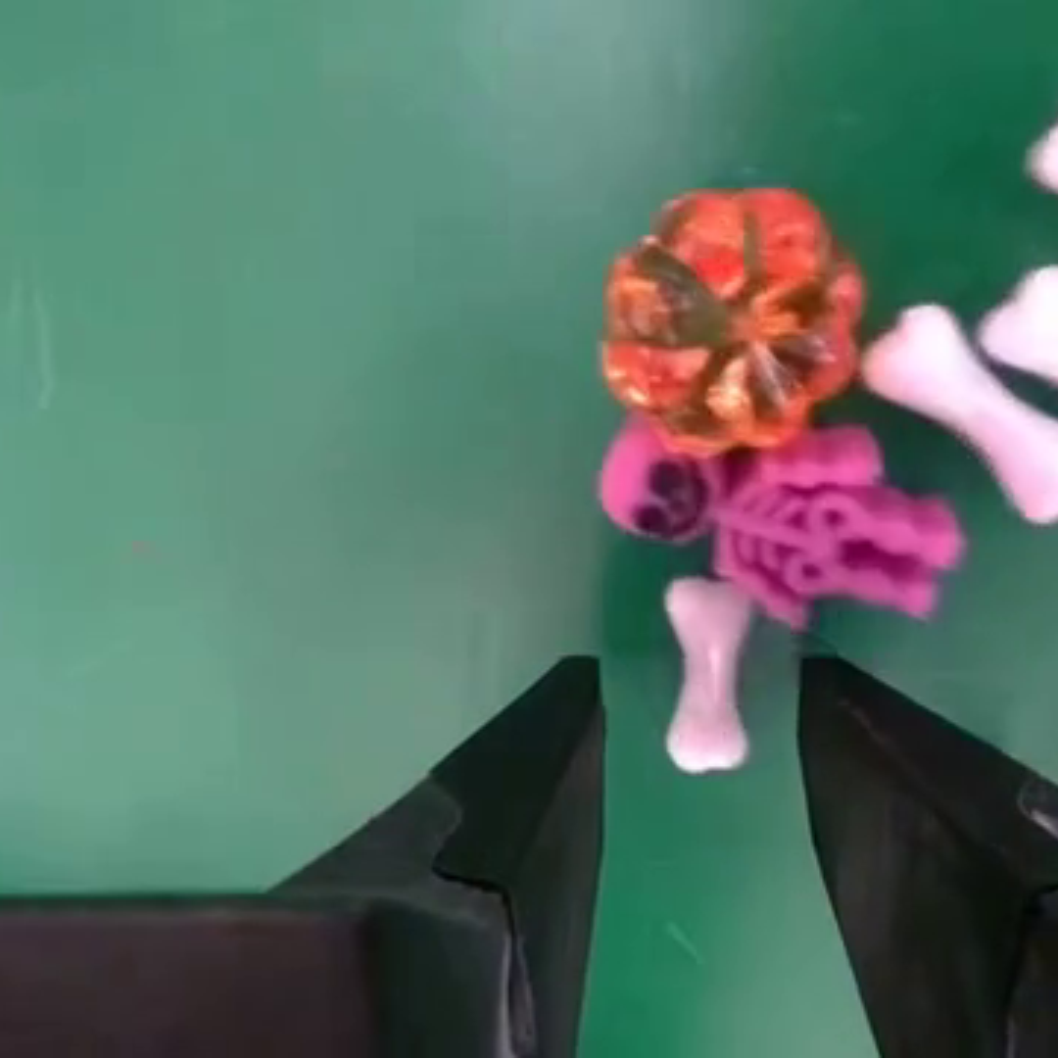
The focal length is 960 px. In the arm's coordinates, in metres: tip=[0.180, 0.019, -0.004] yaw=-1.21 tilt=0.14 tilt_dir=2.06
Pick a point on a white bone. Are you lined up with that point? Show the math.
White bone: at (709, 677)
Going straight down, the gripper lands at: (701, 693)
Error right in the picture ≈ 0.001 m
Error up in the picture ≈ 0.002 m
Picture right, in the arm's axes = (cos(yaw), sin(yaw)) = (cos(-1.21), sin(-1.21)) = (0.353, -0.936)
Picture up, in the arm's axes = (-sin(yaw), cos(yaw)) = (0.936, 0.353)
Move = error right × picture right + error up × picture up = 0.001 × (0.353, -0.936) + 0.002 × (0.936, 0.353) = (0.002, 0.000) m
New position = tip + move = (0.180, 0.019) + (0.002, 0.000) = (0.182, 0.019) m
Distance to move = √(0.002² + 0.000²) = 0.002 m
Lined up (within 0.02 m)? 0.002 < 0.02, so yes
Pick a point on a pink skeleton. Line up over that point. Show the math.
Pink skeleton: at (803, 530)
Going straight down, the gripper lands at: (701, 693)
Error right in the picture ≈ 0.010 m
Error up in the picture ≈ 0.023 m
Picture right, in the arm's axes = (cos(yaw), sin(yaw)) = (cos(-1.21), sin(-1.21)) = (0.353, -0.936)
Picture up, in the arm's axes = (-sin(yaw), cos(yaw)) = (0.936, 0.353)
Move = error right × picture right + error up × picture up = 0.010 × (0.353, -0.936) + 0.023 × (0.936, 0.353) = (0.025, -0.001) m
New position = tip + move = (0.180, 0.019) + (0.025, -0.001) = (0.205, 0.018) m
Distance to move = √(0.025² + (-0.001)²) = 0.025 m
Lined up before the move (within 0.02 m)? 0.025 ≥ 0.02, so no
